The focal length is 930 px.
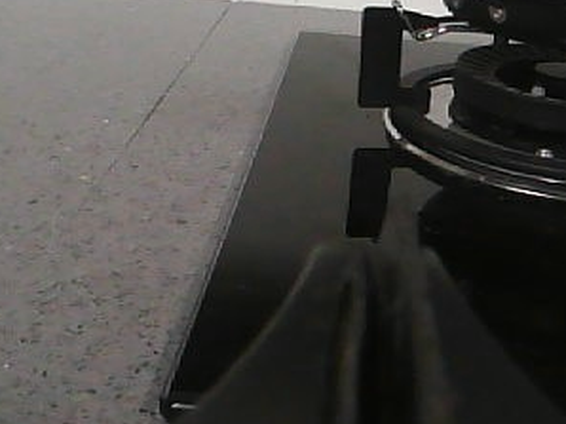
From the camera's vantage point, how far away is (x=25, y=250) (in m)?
0.352

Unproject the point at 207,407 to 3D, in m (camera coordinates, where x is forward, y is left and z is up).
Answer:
(0.082, 0.006, -0.016)

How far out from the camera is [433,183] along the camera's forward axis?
0.408 meters

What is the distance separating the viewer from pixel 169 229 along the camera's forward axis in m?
0.370

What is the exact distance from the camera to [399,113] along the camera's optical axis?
1.477 ft

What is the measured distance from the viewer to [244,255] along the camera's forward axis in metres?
0.344

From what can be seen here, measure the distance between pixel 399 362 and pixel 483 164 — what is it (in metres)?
0.315

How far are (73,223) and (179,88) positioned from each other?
0.570 ft

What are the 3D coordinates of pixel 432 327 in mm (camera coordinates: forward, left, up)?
(98, -16, -12)

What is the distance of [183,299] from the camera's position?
0.324 meters

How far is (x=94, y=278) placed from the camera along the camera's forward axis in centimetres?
33.4

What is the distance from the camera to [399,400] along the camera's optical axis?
96mm

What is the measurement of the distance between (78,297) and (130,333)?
0.029m

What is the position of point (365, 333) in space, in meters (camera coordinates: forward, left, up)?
(0.110, -0.010, -0.014)

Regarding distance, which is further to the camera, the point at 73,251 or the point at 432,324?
the point at 73,251

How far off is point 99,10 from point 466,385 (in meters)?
0.631

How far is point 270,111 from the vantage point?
50.1 centimetres

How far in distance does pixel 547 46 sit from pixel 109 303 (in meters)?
0.201

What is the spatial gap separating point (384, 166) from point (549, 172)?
76 mm
